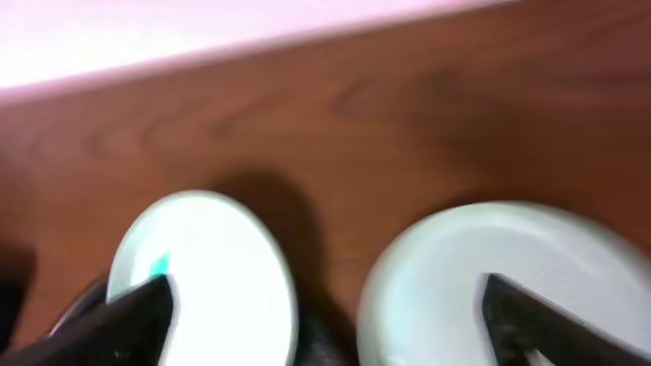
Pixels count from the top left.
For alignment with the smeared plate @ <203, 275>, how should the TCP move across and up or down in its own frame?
103 mm left and 120 mm down
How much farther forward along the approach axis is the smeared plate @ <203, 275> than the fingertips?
152 mm
